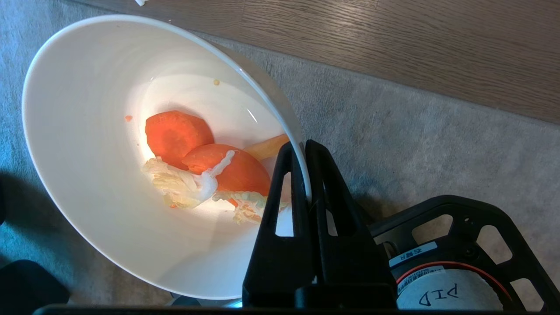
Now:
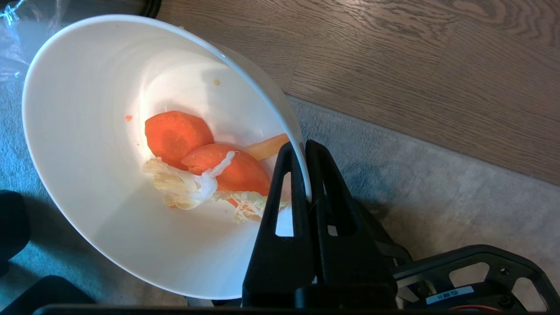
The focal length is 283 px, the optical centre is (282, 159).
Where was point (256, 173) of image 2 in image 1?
moved
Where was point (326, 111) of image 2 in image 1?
[276, 55]
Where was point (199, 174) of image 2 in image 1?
moved
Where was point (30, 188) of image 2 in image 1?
[6, 163]
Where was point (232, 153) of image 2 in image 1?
moved
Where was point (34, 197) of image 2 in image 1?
[9, 173]
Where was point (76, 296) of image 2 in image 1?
[48, 282]
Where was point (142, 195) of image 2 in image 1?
moved
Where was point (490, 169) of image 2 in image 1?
[452, 103]
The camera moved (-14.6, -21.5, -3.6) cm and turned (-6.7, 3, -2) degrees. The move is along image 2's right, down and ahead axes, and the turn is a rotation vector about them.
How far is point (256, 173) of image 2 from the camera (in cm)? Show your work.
In image 1: it moved, so can't triangulate
Estimated depth ≈ 12.7 cm
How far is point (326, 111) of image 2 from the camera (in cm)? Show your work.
In image 1: (276, 55)
Lens distortion: small
Corrected for the turn = (276, 55) rotated by (6.7, -3, 2) degrees = (265, 15)
Disparity in y = 15 − 111 = -96 px
Pixels from centre = 15 − 159 = -144 px
Depth = (focal length × move down − pixels from centre × move ahead) ÷ disparity = (283 × (-21.5) − (-144) × (-3.6)) ÷ (-96) = (-6084.5 − 518.4) ÷ (-96) = -6602.9 ÷ (-96) = 68.8 cm
